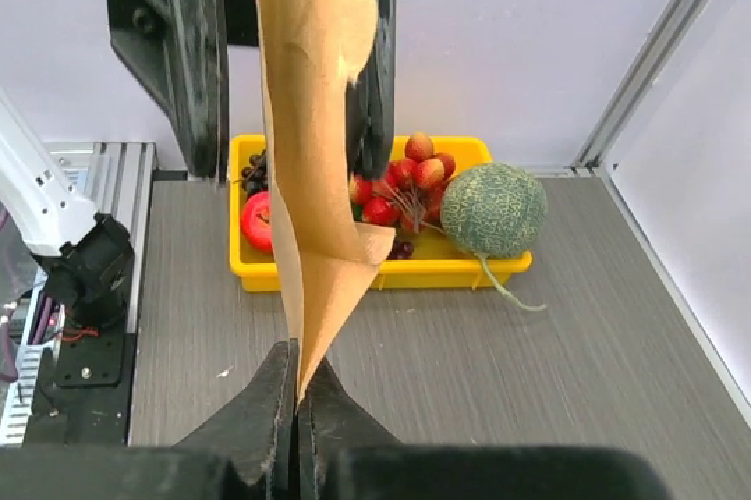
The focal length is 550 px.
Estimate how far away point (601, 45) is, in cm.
76.8
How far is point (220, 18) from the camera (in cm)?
12.1
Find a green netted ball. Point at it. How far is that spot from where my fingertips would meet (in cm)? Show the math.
Where the fingertips would meet: at (296, 359), depth ≈ 14.9 cm
Green netted ball: at (495, 202), depth ≈ 60.2 cm
Ahead = object depth − fingertip depth = 60.2 − 14.9 = 45.3 cm
Right of the fingertips ≈ 21.1 cm
Down from the fingertips ≈ -11.8 cm
Distance = √(ahead² + right² + down²) = √(45.3² + 21.1² + (-11.8)²) = 51.3 cm
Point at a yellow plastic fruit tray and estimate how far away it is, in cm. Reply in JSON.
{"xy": [436, 266], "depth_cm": 66.2}
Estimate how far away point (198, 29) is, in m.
0.120
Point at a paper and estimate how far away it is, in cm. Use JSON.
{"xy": [315, 18], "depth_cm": 10.2}
